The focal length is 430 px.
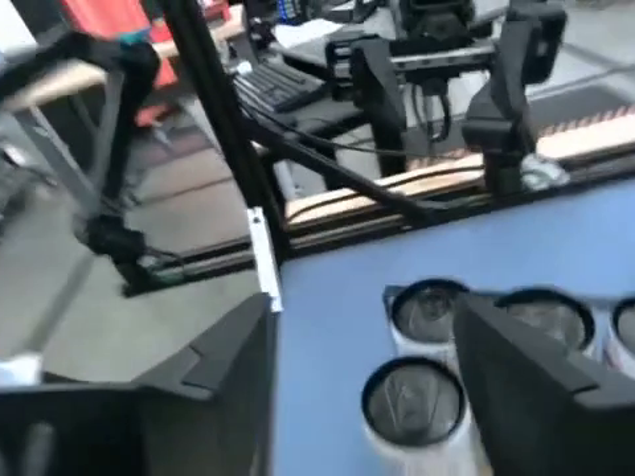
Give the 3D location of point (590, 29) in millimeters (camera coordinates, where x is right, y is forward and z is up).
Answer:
(2240, 3418, 1709)

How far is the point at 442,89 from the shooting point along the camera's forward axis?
1.276 ft

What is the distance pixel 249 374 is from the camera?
8.0cm

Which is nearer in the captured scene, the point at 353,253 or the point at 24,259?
the point at 353,253

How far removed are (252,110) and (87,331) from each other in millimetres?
1831

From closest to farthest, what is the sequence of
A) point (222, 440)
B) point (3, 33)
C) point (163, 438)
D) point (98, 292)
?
point (163, 438)
point (222, 440)
point (98, 292)
point (3, 33)

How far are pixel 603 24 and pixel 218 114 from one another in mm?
4141

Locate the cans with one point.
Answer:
[429,315]

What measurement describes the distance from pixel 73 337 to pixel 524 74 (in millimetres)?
2159

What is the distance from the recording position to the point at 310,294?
598 mm

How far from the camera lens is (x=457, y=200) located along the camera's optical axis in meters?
0.658

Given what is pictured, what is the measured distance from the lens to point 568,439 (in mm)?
61

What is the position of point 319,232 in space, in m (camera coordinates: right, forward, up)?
(0.004, 0.692, 0.010)

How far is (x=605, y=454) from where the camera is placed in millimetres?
54

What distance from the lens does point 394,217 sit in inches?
26.58

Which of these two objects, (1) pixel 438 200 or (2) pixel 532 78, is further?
(1) pixel 438 200

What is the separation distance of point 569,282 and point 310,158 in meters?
0.362

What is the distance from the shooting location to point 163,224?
2.630m
